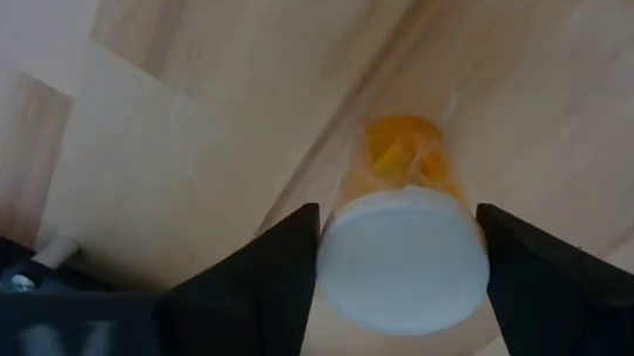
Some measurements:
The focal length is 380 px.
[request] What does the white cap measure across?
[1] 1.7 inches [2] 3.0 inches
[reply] [1] 1.7 inches
